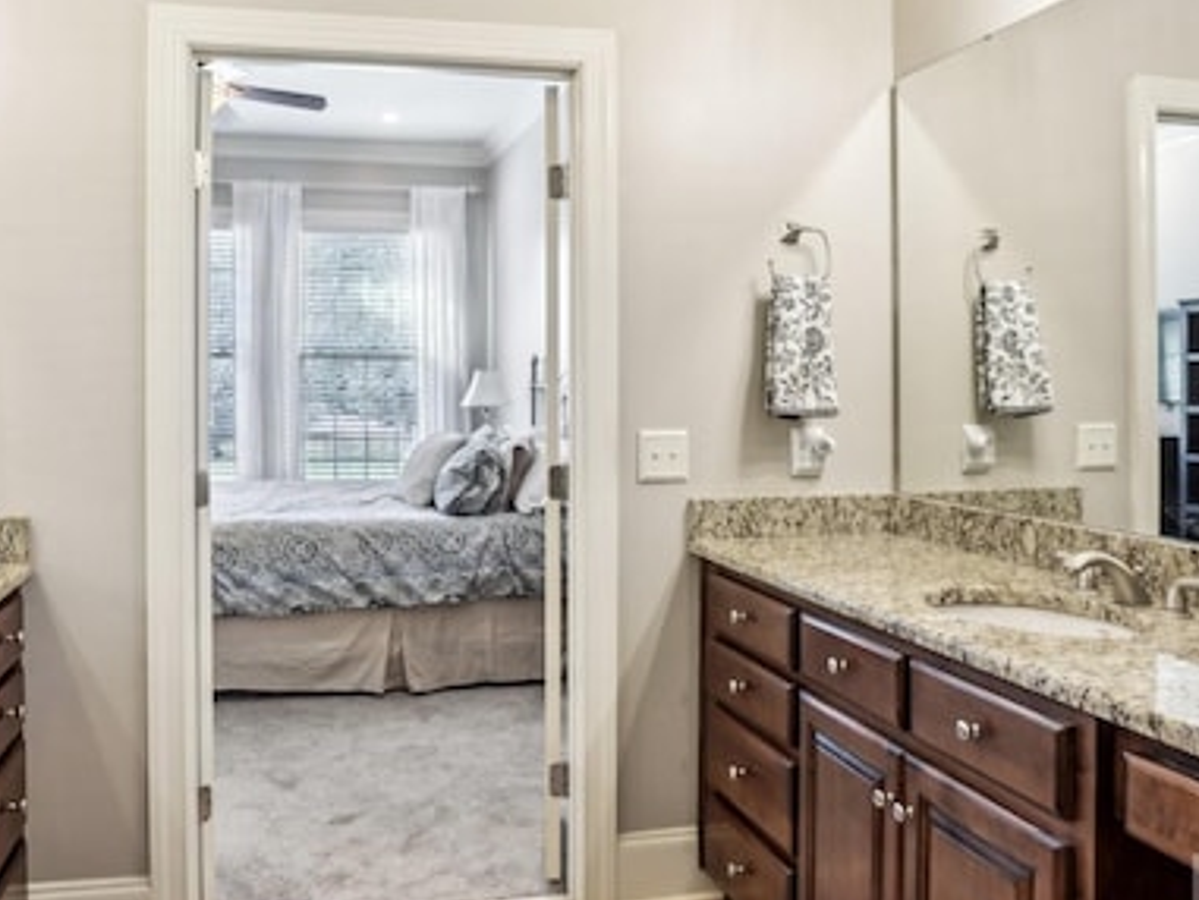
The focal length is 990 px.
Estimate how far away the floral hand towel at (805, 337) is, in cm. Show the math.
Edges: (794, 273), (801, 419)
Real span ≈ 35.4 cm
Span in pixels = sqrt((801 - 794)^2 + (419 - 273)^2) = 146 px
Distance from the camera = focal length * real span / span in pixels = 990 * 35.4 / 146 = 240.0 cm
